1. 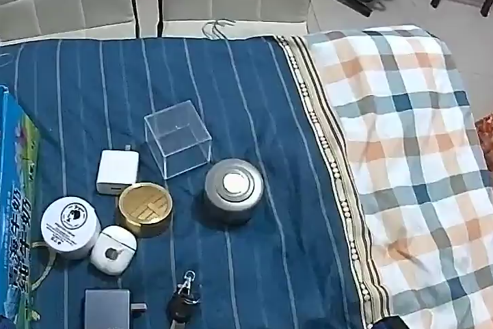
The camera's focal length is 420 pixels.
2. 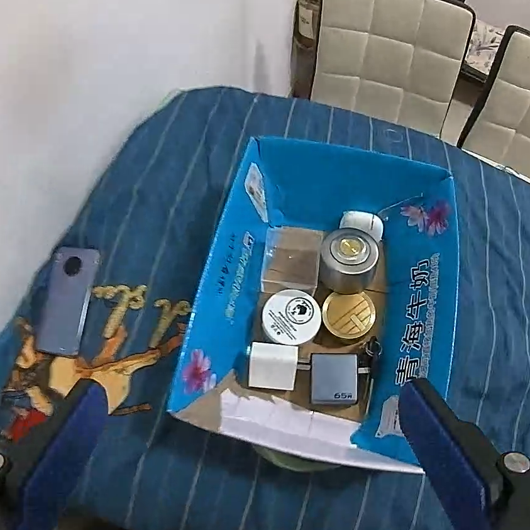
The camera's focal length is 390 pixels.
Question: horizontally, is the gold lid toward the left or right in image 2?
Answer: right

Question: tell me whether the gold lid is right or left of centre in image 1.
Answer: left

